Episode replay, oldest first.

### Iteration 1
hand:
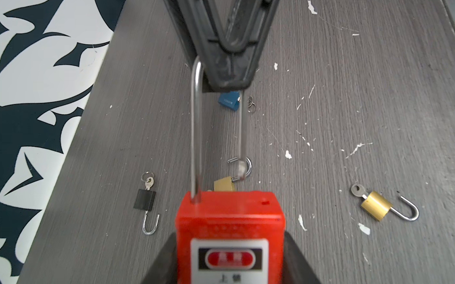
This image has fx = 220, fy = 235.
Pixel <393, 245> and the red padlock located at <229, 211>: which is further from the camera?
pixel <393, 245>

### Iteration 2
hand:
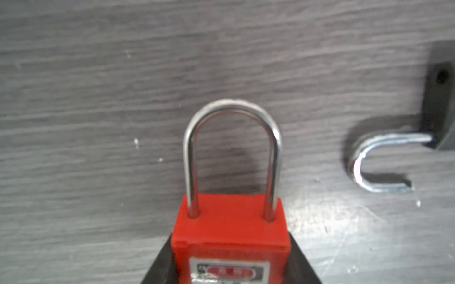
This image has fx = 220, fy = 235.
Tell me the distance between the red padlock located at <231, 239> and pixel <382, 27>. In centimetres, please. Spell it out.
nine centimetres
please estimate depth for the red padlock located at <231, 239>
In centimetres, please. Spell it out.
seven centimetres
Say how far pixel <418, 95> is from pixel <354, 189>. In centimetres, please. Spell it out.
five centimetres

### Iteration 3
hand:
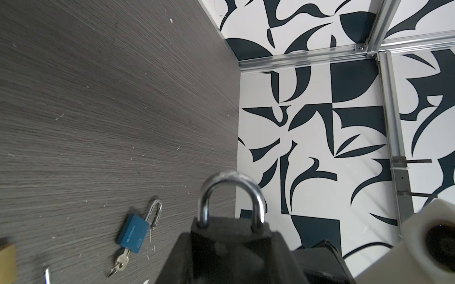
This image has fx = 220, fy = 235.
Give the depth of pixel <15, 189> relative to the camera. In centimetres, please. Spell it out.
eighteen centimetres
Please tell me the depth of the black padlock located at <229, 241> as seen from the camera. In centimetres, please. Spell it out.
eight centimetres
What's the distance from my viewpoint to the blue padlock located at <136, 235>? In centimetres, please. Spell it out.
twenty-nine centimetres
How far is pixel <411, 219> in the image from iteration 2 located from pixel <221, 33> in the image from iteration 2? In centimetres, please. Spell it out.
twelve centimetres
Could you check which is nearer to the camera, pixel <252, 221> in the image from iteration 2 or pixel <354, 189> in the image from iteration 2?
pixel <252, 221> in the image from iteration 2
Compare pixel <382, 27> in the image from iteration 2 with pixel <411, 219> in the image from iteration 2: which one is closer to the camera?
pixel <382, 27> in the image from iteration 2
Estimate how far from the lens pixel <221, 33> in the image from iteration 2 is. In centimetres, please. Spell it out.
eight centimetres
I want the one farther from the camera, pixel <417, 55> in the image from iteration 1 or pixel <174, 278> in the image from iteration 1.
pixel <417, 55> in the image from iteration 1
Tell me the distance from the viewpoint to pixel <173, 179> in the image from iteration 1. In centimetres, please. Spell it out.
thirty-six centimetres
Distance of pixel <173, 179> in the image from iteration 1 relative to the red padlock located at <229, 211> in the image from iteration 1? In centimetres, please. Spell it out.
twenty-nine centimetres
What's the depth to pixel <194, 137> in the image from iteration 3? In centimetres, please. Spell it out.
forty-five centimetres
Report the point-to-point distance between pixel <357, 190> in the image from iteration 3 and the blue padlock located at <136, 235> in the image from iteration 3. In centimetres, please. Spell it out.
fifty-nine centimetres
